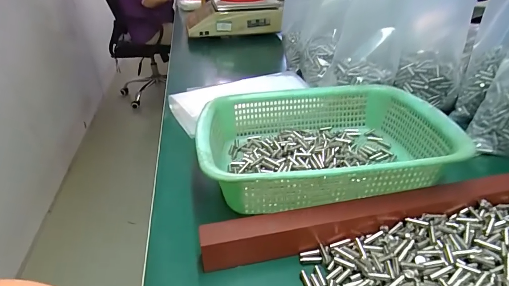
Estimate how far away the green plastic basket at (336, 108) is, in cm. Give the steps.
Edges: (198, 166), (473, 141)
Real size ≈ 36.4 cm
Size in the image = √((473 − 198)² + (166 − 141)²) = 276 px
Focal length ≈ 320 px
Depth = focal length × real size / size in the image = 320 × 36.4 / 276 = 42.2 cm
